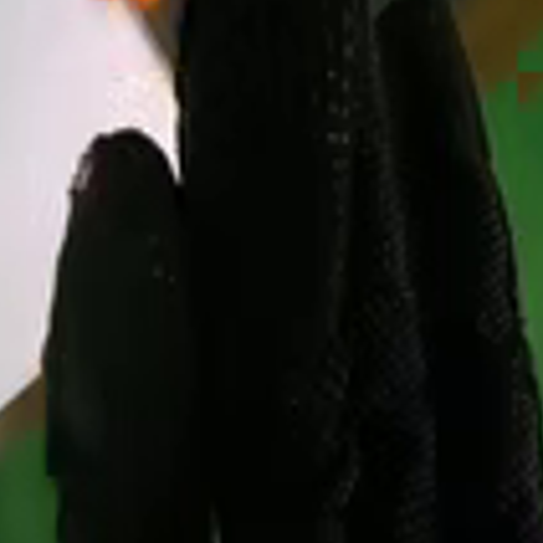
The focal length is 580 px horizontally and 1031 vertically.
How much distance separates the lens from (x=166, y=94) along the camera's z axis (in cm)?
27.0

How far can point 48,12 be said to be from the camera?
0.689ft

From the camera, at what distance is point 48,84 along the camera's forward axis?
0.23 meters

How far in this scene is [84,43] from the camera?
22.7 cm

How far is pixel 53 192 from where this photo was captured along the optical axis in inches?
11.00

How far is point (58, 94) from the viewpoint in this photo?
23.9 cm
